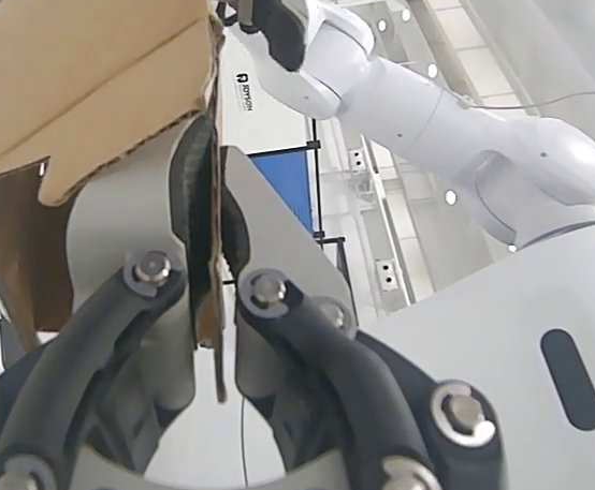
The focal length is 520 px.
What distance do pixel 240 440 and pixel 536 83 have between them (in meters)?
5.436

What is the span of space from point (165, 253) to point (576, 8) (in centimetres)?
538.4

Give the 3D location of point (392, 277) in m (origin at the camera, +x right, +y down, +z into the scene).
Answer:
(0.963, 0.314, 5.620)

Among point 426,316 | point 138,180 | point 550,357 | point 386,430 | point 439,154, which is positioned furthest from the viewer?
point 439,154

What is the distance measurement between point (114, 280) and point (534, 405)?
39.6 cm

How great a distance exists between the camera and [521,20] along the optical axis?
497.5cm

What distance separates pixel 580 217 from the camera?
53.7 cm

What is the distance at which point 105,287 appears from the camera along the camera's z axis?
84 millimetres

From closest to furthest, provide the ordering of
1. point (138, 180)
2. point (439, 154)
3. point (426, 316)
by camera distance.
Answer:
point (138, 180) < point (426, 316) < point (439, 154)

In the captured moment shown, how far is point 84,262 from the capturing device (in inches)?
3.59

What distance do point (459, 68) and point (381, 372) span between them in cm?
596.2

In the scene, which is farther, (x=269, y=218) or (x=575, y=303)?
(x=575, y=303)

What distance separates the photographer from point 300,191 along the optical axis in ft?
14.642

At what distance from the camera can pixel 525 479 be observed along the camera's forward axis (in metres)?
0.400

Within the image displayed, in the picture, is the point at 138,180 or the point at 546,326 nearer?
the point at 138,180

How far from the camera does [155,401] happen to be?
9.5 centimetres

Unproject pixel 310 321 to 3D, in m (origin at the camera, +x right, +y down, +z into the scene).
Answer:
(0.002, 0.012, 0.087)

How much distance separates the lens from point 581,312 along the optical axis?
41.4 centimetres

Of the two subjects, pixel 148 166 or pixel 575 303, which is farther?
pixel 575 303

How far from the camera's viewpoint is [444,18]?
18.366 feet

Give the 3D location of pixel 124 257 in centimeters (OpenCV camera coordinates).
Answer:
(-3.2, 0.3, 9.2)

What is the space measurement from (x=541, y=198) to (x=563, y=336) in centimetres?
19.0

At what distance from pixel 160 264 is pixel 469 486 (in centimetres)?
5.3
